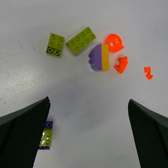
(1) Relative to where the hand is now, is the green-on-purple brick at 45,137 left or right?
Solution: Left.
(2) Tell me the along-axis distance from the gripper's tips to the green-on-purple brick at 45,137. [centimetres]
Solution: 1.1 centimetres.
